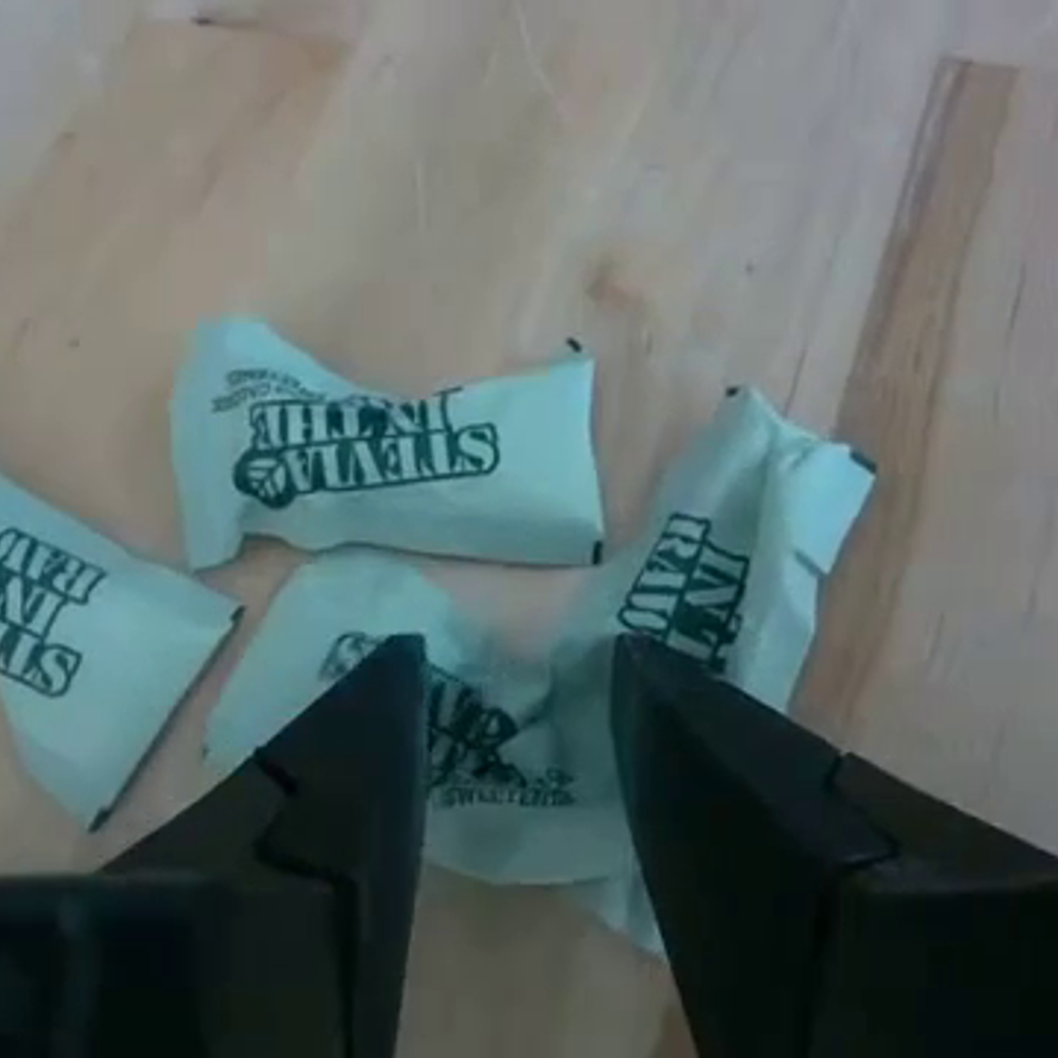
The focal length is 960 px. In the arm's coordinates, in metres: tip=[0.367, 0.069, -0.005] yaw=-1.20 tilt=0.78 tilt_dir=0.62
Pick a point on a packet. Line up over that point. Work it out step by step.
Packet: pixel (92, 630)
Where the gripper would land: (543, 692)
Gap right in the picture ≈ -0.055 m
Gap up in the picture ≈ 0.010 m
Picture right, in the arm's axes = (cos(yaw), sin(yaw)) = (cos(-1.20), sin(-1.20)) = (0.362, -0.932)
Picture up, in the arm's axes = (-sin(yaw), cos(yaw)) = (0.932, 0.362)
Move = gap right × picture right + gap up × picture up = -0.055 × (0.362, -0.932) + 0.010 × (0.932, 0.362) = (-0.011, 0.055) m
Target = tip + move = (0.367, 0.069) + (-0.011, 0.055) = (0.356, 0.124) m
Distance to move = √((-0.011)² + 0.055²) = 0.056 m
Lined up already (within 0.02 m)? 0.056 ≥ 0.02, so no
